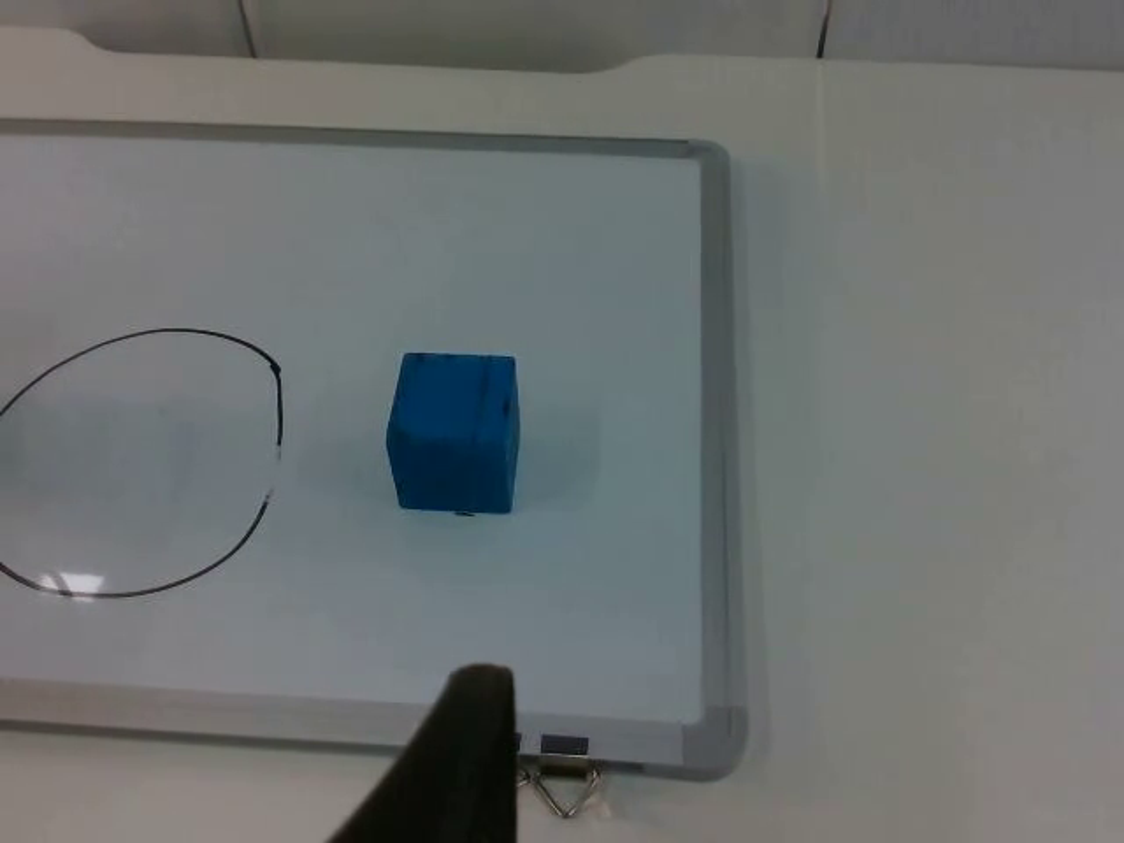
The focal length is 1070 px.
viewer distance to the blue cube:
437 mm
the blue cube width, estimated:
55 mm
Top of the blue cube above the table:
60 mm
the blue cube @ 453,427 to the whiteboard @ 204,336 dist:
185 mm
